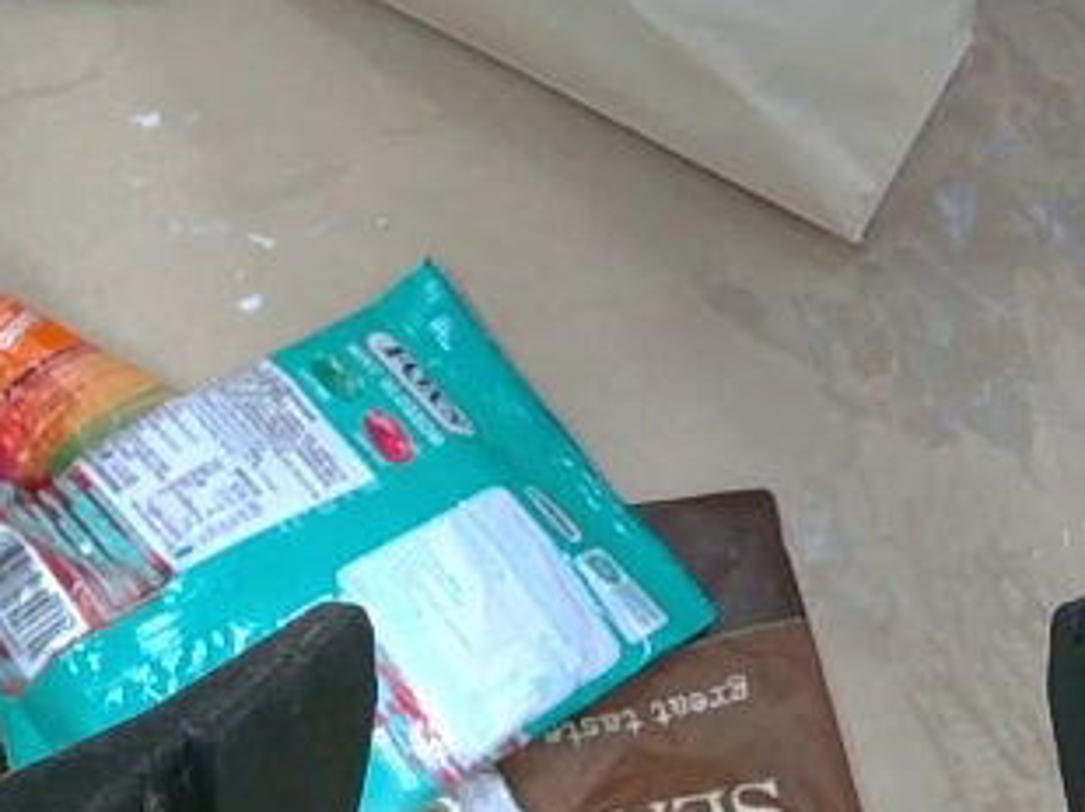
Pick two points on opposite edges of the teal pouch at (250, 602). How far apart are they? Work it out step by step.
True size ≈ 16.6 cm
Edges: (12, 759), (543, 409)
Apparent size = sqrt((543 - 12)^2 + (759 - 409)^2) = 636 px
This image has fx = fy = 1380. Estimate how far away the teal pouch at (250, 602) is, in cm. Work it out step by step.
Depth = focal length * true size / apparent size = 1380 * 16.6 / 636 = 36.0 cm
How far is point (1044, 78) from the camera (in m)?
0.512
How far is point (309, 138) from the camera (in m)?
0.435
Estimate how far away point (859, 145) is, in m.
0.418
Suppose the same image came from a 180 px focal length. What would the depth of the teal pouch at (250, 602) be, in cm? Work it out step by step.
Depth = focal length * true size / apparent size = 180 * 16.6 / 636 = 4.7 cm
